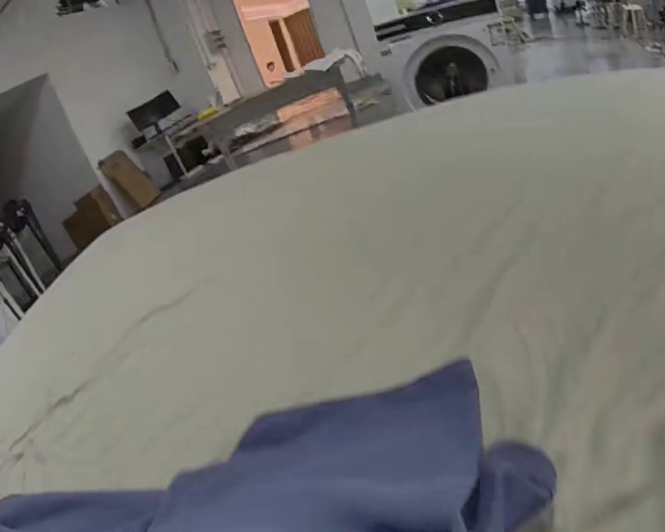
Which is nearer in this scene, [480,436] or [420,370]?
[480,436]

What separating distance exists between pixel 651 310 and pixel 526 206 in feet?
0.694

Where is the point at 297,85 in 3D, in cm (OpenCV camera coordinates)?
(-21.3, -88.0, 208.9)

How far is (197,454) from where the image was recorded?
0.335 meters

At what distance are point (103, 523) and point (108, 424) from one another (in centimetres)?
19.3

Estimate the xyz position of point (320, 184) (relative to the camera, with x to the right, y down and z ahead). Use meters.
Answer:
(-0.024, -0.142, 0.775)

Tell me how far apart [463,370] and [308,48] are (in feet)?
25.301

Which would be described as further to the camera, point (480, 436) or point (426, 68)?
point (426, 68)

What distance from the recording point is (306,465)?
7.74 inches

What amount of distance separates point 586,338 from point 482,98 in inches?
34.02

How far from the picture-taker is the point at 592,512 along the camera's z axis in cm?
15.9

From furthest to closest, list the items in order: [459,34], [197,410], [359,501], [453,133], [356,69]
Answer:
[356,69] > [459,34] > [453,133] > [197,410] > [359,501]

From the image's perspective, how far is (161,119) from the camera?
19.660 ft

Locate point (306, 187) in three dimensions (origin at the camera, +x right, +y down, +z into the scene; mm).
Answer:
(-51, -140, 796)

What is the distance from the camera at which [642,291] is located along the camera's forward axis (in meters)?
0.261

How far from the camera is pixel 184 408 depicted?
1.299 feet

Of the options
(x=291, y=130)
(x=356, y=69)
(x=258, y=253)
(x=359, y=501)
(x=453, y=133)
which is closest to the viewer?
(x=359, y=501)

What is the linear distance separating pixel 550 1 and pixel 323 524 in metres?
8.457

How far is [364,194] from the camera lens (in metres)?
0.648

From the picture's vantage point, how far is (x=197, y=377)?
16.91 inches

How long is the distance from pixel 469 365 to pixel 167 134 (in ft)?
21.552

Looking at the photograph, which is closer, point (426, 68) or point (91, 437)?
point (91, 437)

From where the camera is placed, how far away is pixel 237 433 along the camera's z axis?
1.092ft
